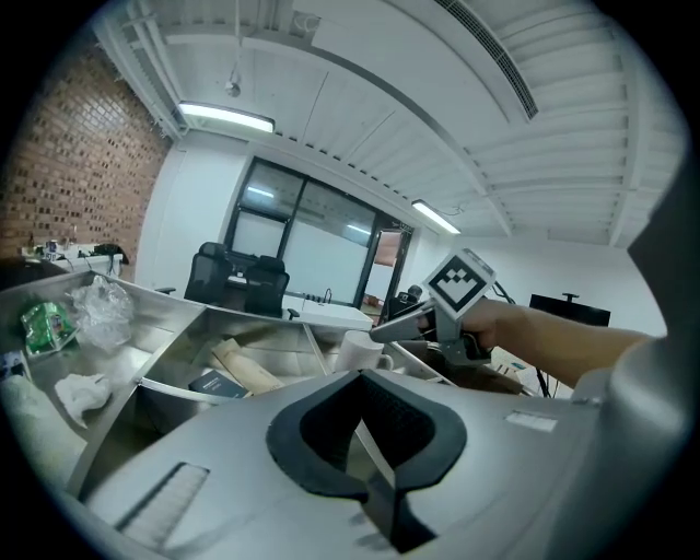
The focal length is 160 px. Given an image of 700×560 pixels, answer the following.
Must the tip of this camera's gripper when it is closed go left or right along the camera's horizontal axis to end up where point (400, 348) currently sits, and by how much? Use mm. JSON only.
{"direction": "right", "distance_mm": 109}

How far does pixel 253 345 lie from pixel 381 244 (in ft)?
12.116

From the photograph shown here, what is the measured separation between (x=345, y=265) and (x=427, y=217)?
2003 mm

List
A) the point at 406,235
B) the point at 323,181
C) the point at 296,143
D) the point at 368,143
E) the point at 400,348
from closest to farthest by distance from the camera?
the point at 400,348 < the point at 368,143 < the point at 296,143 < the point at 323,181 < the point at 406,235

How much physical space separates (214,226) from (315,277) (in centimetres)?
181.2

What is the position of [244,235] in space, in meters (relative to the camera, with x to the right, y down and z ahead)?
(-1.768, -0.737, 2.386)

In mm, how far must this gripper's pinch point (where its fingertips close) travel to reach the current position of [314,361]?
176

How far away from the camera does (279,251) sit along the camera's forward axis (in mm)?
2602

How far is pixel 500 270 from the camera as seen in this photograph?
95.25 inches

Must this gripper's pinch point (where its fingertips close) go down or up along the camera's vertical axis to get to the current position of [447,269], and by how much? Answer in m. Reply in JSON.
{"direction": "up", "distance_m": 0.067}

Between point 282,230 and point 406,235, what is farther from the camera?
point 406,235

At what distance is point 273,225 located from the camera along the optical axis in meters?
2.527

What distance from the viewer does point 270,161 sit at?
224.3 cm

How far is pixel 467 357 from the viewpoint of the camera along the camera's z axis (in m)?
0.186

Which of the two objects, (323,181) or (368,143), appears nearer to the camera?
(368,143)

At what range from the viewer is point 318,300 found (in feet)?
9.548

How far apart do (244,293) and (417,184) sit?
2907mm

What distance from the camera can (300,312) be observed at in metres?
2.080

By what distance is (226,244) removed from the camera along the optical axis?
89.58 inches

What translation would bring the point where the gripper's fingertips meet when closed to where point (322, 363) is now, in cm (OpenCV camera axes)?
(-5.2, 7.1, 11.8)

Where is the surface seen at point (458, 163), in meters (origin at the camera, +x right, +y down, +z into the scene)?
(1.153, -1.266, 1.376)

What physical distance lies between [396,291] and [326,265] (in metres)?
1.660

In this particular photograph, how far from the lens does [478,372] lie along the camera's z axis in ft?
1.384

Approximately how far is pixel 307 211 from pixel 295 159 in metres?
0.884

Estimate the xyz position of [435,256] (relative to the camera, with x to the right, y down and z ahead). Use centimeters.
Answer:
(193.7, -55.4, 355.2)

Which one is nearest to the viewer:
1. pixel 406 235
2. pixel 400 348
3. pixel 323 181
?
pixel 400 348

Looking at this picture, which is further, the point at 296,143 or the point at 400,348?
the point at 296,143
